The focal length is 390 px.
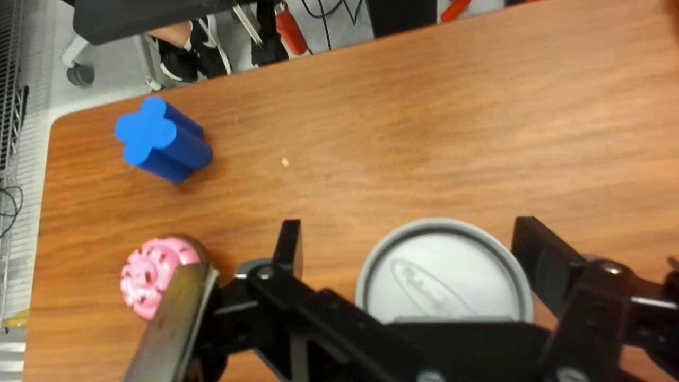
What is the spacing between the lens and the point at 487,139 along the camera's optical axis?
0.749 feet

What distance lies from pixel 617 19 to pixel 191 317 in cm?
27.3

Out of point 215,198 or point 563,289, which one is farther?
point 215,198

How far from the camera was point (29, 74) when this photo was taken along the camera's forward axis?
4.285 feet

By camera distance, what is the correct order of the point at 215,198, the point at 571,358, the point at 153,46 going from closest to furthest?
1. the point at 571,358
2. the point at 215,198
3. the point at 153,46

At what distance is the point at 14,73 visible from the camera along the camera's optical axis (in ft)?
4.18

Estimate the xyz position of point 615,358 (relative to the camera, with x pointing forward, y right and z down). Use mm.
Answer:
(76, 53, 32)

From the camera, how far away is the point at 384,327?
87 mm

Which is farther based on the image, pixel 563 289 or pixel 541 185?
pixel 541 185

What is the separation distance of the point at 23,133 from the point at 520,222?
156.4cm

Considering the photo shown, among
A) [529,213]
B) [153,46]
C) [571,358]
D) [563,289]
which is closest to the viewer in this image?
[571,358]

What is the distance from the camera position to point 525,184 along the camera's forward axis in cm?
21.7

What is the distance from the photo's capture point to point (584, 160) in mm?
214

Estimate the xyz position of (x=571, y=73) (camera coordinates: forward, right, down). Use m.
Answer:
(0.227, 0.134, -0.070)

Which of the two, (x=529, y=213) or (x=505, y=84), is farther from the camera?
(x=505, y=84)

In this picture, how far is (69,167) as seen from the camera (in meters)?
0.29

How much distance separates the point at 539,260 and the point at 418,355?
0.287ft

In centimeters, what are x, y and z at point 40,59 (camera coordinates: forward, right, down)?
(131.1, -101.5, -44.8)

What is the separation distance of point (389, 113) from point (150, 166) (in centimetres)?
15.0

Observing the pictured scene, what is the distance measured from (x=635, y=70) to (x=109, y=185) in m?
0.34

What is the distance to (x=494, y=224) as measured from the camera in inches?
8.50

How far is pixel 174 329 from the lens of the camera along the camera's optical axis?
9.0 centimetres

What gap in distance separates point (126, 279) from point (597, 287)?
0.21 meters
